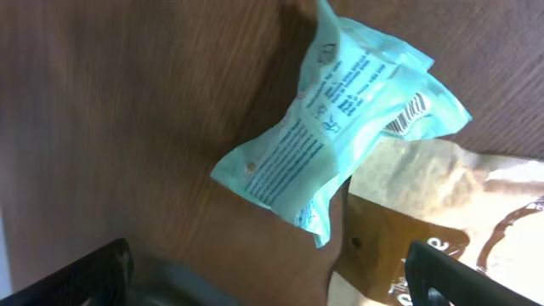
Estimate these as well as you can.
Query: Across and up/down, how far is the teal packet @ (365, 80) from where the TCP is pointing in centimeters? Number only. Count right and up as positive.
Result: [4, 5]
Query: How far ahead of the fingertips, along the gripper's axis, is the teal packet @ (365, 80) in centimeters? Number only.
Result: 3
